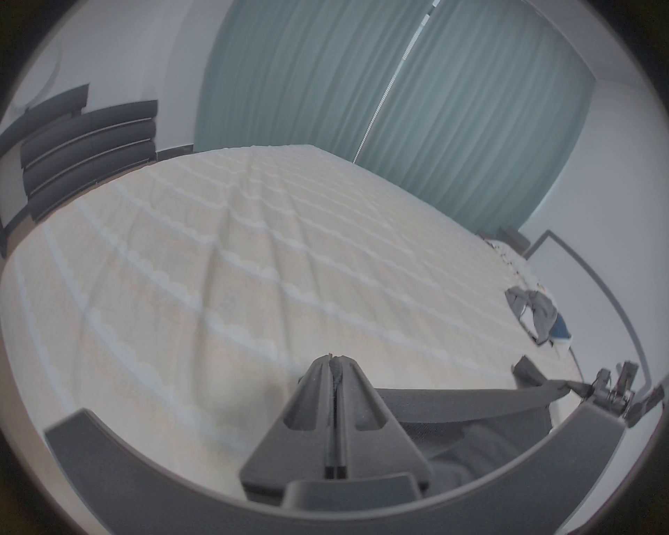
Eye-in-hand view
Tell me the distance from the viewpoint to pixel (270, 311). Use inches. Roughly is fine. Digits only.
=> 7
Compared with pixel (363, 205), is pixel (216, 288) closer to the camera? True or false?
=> True.
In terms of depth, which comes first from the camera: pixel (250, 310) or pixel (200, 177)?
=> pixel (250, 310)
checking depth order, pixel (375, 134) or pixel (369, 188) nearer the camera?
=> pixel (369, 188)
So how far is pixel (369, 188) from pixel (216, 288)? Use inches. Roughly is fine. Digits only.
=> 27
